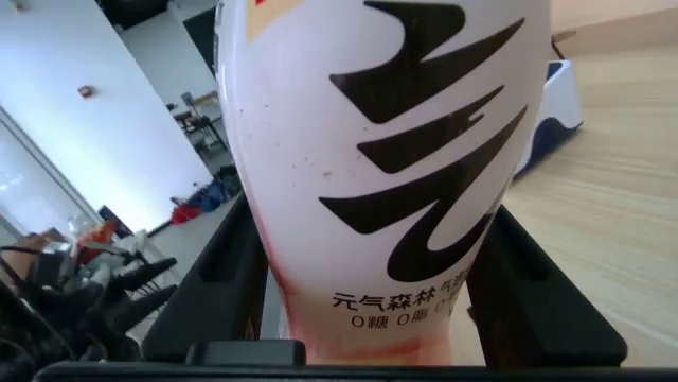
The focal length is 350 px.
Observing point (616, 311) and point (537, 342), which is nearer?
point (537, 342)

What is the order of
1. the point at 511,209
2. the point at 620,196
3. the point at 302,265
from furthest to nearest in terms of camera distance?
the point at 511,209
the point at 620,196
the point at 302,265

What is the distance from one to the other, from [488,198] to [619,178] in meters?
0.273

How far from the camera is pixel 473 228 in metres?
0.076

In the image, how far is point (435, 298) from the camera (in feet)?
0.278

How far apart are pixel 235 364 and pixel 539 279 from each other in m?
0.071

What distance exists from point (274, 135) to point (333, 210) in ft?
0.060

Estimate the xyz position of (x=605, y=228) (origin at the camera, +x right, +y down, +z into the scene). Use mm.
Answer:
(185, 25, 239)

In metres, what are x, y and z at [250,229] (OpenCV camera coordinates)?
(-0.025, 0.011, 0.099)

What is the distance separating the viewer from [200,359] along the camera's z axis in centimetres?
6.2

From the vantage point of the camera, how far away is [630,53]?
1.427 ft

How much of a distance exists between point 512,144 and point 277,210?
0.161 ft

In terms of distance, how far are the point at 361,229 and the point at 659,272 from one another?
227 mm

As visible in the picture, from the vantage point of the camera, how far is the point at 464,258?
8.1 centimetres

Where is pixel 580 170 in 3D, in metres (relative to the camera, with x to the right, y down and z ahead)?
(0.208, -0.019, 0.297)

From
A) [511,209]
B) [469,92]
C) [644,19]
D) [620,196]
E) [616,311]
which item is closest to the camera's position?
[469,92]

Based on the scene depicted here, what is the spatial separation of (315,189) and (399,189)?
0.016m

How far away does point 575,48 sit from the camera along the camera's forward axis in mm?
526

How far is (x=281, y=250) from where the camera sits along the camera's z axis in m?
0.080

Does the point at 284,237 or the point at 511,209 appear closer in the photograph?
the point at 284,237

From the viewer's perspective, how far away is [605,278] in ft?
0.694

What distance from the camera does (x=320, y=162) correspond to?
0.207ft

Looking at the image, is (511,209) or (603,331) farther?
(511,209)
